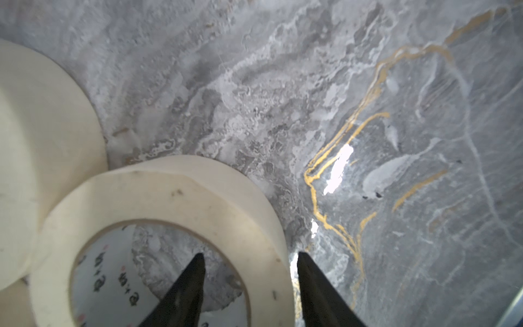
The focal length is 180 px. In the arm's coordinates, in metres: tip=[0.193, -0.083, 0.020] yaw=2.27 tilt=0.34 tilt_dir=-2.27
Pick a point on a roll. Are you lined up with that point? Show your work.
Roll: pixel (51, 139)
Going straight down, the gripper lands at: (254, 264)
Gap right in the picture ~ -0.089 m
Gap up in the picture ~ 0.060 m
Picture right, in the arm's axes = (cos(yaw), sin(yaw)) = (cos(2.27), sin(2.27)) = (-0.644, 0.765)
Picture up, in the arm's axes = (-sin(yaw), cos(yaw)) = (-0.765, -0.644)
Move = gap right * picture right + gap up * picture up = -0.089 * (-0.644, 0.765) + 0.060 * (-0.765, -0.644) = (0.011, -0.107) m
New position = tip + move = (0.193, -0.083) + (0.011, -0.107) = (0.204, -0.190) m
Distance to move = sqrt(0.011**2 + (-0.107)**2) = 0.108 m
Lined up (within 0.02 m)? 0.108 >= 0.02, so no
